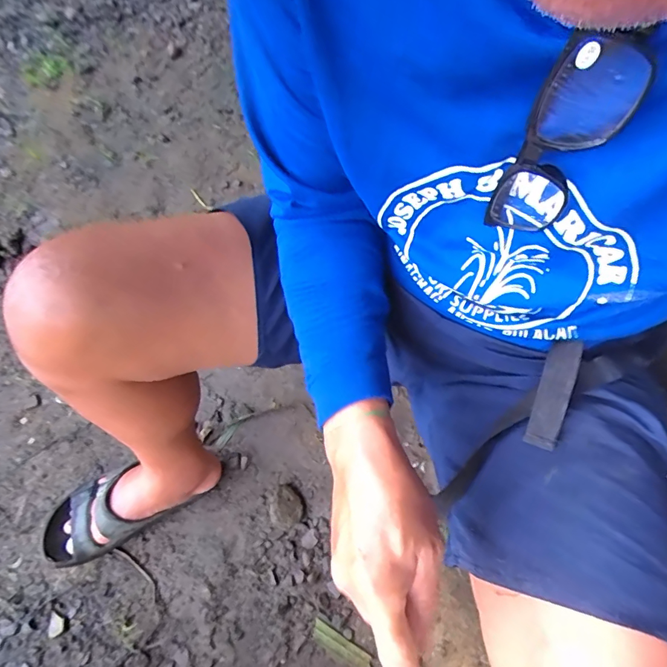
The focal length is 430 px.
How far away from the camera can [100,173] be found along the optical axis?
39.70 inches

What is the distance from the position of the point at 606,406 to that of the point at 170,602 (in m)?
0.67

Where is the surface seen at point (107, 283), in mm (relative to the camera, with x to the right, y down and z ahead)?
(-173, -38, 326)

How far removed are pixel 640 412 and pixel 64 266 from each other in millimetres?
482

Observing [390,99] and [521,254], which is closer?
[390,99]

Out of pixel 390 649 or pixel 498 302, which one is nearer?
pixel 390 649

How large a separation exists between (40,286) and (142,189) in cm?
74.7

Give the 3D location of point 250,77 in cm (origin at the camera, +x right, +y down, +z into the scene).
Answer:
(-6.0, -18.4, 30.6)

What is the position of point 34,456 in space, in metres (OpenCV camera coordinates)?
(-0.527, 0.217, 0.753)

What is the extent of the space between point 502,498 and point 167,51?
1318 millimetres

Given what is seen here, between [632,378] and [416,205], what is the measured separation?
0.25 metres

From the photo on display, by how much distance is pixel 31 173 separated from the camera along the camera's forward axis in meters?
0.97

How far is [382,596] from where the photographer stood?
265mm

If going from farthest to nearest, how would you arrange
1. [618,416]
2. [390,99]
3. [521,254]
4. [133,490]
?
[133,490] > [618,416] > [521,254] > [390,99]

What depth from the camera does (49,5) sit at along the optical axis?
1251 mm

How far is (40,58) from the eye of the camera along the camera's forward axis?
3.877ft

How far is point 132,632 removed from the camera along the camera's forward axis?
639 mm

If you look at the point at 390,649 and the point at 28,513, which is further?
the point at 28,513

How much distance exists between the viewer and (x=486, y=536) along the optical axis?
1.179 ft

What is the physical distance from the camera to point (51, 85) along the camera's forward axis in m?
1.11

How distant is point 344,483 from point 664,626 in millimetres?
222

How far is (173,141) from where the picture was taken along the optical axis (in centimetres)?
99.6

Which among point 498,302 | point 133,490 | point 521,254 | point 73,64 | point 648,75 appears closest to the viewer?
point 648,75
